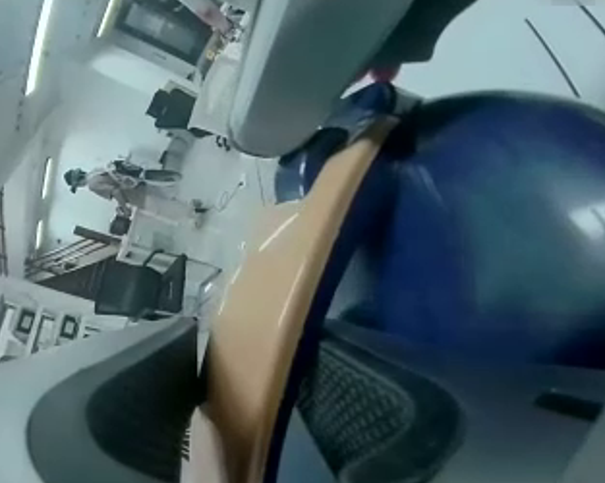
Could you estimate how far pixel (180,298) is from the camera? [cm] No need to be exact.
Around 201 centimeters.

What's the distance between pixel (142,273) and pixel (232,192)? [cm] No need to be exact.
Approximately 119 centimeters.

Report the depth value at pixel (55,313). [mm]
Its depth is about 2280 millimeters.

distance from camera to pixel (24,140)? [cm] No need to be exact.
It's 287 centimeters away.

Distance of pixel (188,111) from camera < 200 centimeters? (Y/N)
N

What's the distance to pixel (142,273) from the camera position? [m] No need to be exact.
About 2.27 meters from the camera.

